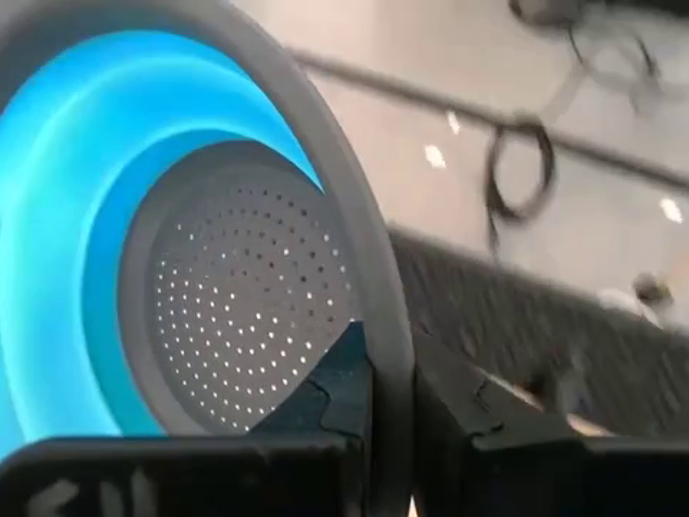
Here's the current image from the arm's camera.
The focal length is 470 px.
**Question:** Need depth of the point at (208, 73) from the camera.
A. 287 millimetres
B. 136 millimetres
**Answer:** B

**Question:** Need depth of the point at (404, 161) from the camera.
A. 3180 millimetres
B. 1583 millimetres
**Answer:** B

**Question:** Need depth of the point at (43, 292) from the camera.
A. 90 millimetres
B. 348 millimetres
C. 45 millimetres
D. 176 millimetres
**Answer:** D

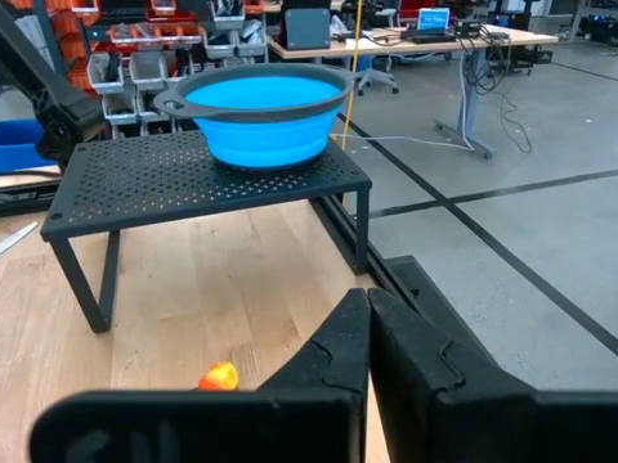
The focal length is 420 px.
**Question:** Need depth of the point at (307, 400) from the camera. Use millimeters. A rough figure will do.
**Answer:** 34 millimetres

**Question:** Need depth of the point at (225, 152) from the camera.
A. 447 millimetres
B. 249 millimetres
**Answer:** A

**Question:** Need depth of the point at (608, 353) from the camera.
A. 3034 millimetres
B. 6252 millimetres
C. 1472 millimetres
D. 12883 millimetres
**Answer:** C

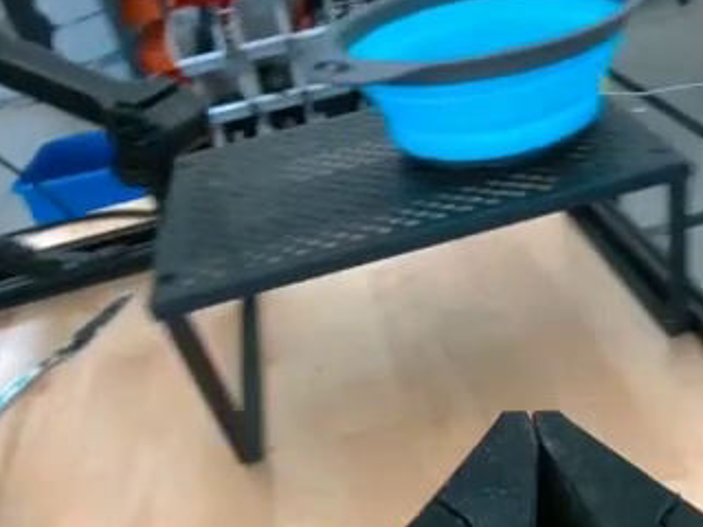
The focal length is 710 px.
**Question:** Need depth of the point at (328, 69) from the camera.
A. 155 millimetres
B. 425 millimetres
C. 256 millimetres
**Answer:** B

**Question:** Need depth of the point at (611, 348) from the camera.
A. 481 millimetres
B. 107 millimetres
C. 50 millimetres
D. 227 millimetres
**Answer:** A

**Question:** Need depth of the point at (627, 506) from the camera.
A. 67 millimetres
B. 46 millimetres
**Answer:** A

